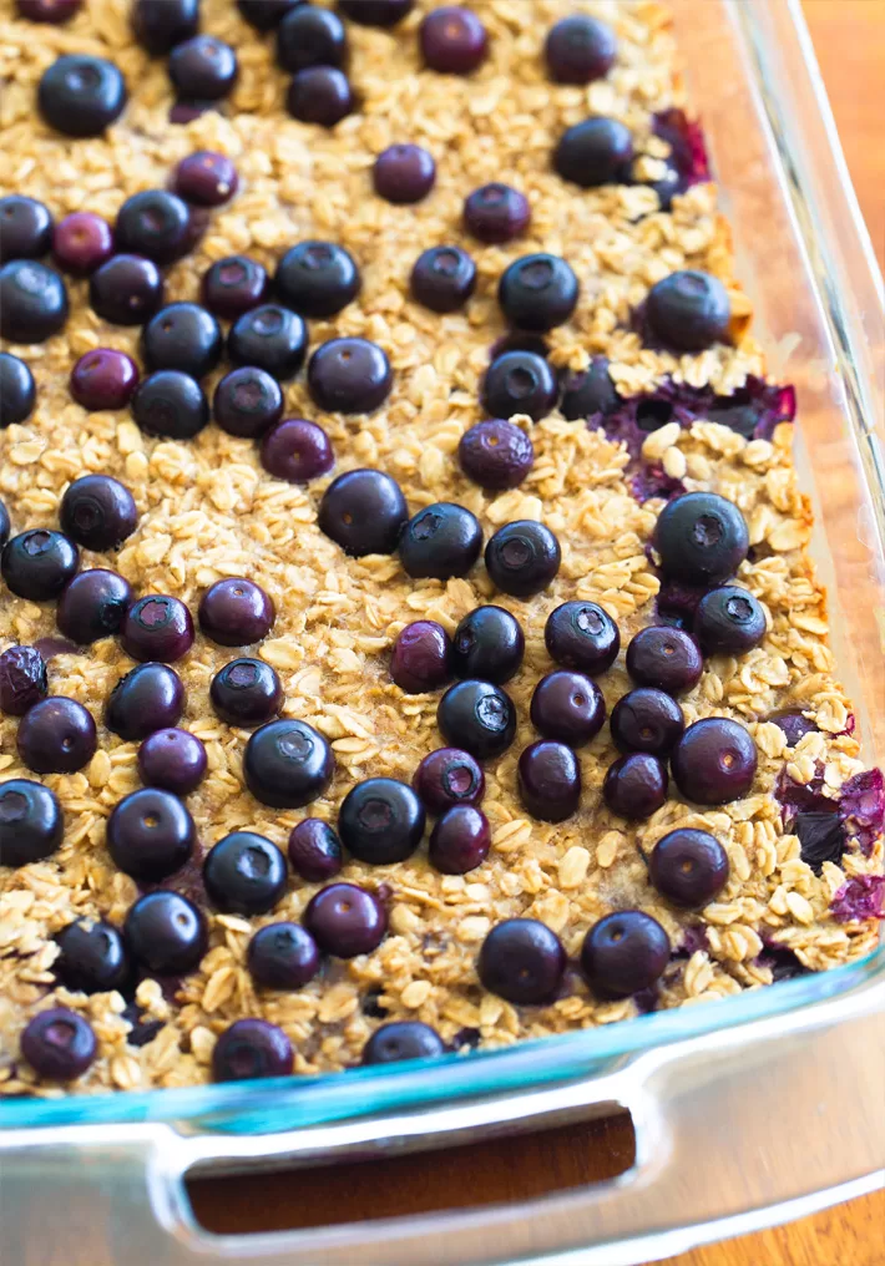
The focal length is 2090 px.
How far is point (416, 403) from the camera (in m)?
0.35
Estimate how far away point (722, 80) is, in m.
0.38
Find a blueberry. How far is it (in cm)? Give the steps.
Position in the image: (151, 835)
Endpoints: (147, 880), (155, 788)
Size in the image = √((155 - 147)² + (880 - 788)²) = 92 px
Physical size ≈ 1.3 cm
Depth = focal length · physical size / size in the image = 2090 · 1.3 / 92 = 29.5 cm
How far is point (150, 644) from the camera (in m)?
0.32
